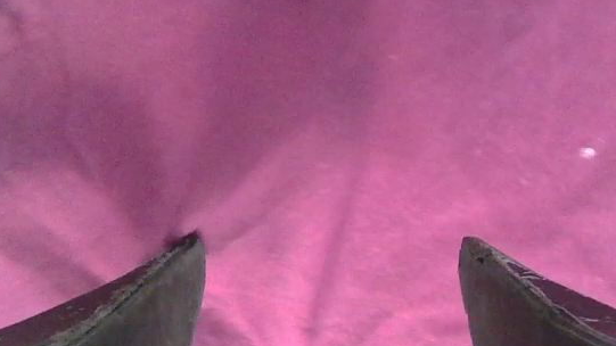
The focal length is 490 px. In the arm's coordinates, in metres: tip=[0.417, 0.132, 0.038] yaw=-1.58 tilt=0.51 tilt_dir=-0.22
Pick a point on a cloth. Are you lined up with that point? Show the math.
Cloth: pixel (345, 89)
Going straight down, the gripper lands at: (324, 217)
Error right in the picture ≈ 0.008 m
Error up in the picture ≈ 0.044 m
Picture right, in the arm's axes = (cos(yaw), sin(yaw)) = (cos(-1.58), sin(-1.58)) = (-0.009, -1.000)
Picture up, in the arm's axes = (-sin(yaw), cos(yaw)) = (1.000, -0.009)
Move = error right * picture right + error up * picture up = 0.008 * (-0.009, -1.000) + 0.044 * (1.000, -0.009) = (0.044, -0.008) m
Target = tip + move = (0.417, 0.132) + (0.044, -0.008) = (0.461, 0.124) m
Distance to move = sqrt(0.044^2 + (-0.008)^2) = 0.045 m
Lined up (within 0.02 m)? 0.045 >= 0.02, so no
